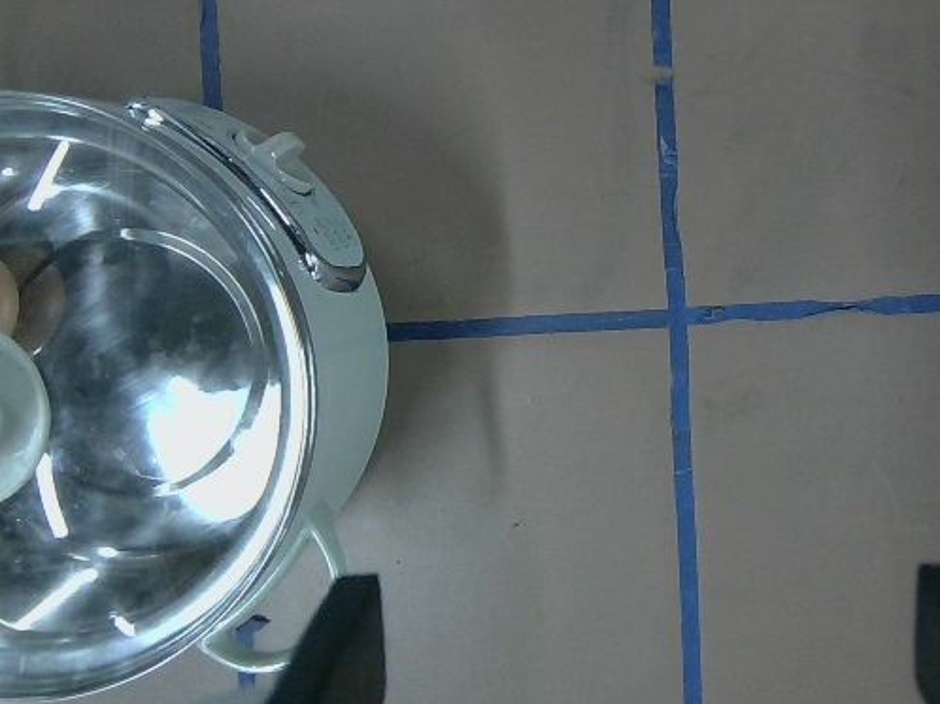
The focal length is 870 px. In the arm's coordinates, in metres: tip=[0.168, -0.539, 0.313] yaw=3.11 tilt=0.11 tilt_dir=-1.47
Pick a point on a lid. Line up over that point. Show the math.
Lid: pixel (140, 423)
Spot straight below the gripper: (611, 389)
Gap right in the picture ≈ -0.235 m
Gap up in the picture ≈ -0.009 m
Picture right, in the arm's axes = (cos(yaw), sin(yaw)) = (cos(3.11), sin(3.11)) = (-1.000, 0.032)
Picture up, in the arm's axes = (-sin(yaw), cos(yaw)) = (-0.032, -1.000)
Move = gap right × picture right + gap up × picture up = -0.235 × (-1.000, 0.032) + (-0.009) × (-0.032, -1.000) = (0.235, 0.001) m
Goal = tip + move = (0.168, -0.539) + (0.235, 0.001) = (0.403, -0.538) m
Length of the move = √(0.235² + 0.001²) = 0.235 m
Lined up to begin with (within 0.02 m)? 0.235 ≥ 0.02, so no
